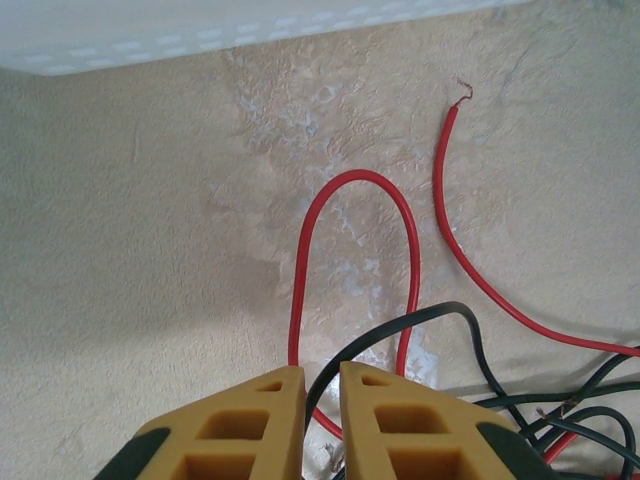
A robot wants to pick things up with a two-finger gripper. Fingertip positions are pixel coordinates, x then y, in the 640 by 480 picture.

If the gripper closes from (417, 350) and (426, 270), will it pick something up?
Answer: Yes

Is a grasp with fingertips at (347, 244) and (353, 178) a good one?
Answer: No

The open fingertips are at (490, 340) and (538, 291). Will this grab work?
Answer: Yes

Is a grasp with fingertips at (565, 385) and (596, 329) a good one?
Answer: No

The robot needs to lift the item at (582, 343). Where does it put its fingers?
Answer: [[511, 354], [541, 294]]

